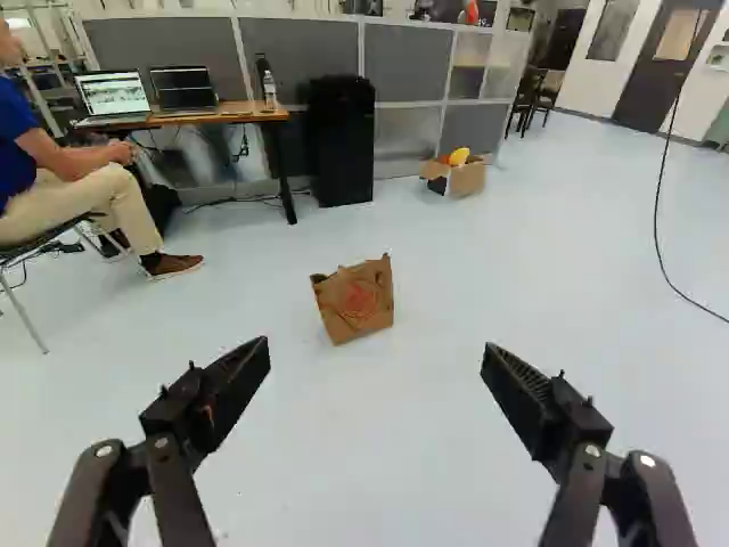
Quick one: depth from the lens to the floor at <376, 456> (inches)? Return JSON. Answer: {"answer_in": 32.4}
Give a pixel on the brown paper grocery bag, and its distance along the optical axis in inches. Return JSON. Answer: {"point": [354, 299], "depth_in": 43.2}
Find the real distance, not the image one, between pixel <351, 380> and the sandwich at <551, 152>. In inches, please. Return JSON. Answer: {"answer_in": null}
